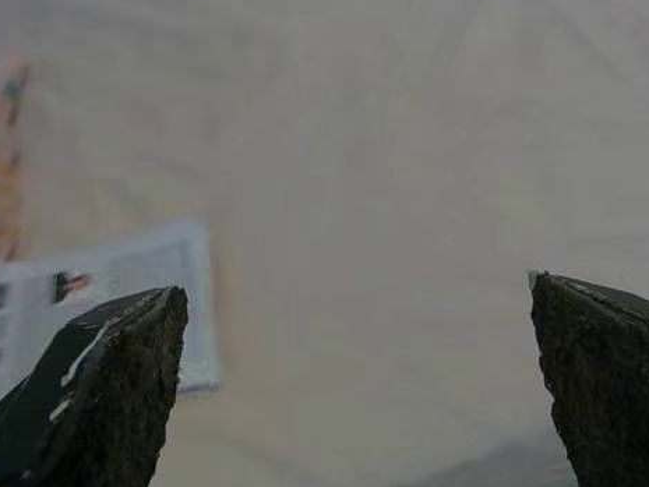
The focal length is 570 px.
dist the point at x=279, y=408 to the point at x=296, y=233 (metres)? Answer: 0.140 m
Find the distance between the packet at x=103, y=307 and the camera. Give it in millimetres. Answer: 89 mm
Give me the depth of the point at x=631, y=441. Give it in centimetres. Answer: 7.4 cm
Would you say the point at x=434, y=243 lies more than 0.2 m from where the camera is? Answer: yes
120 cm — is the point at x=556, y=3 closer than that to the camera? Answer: yes
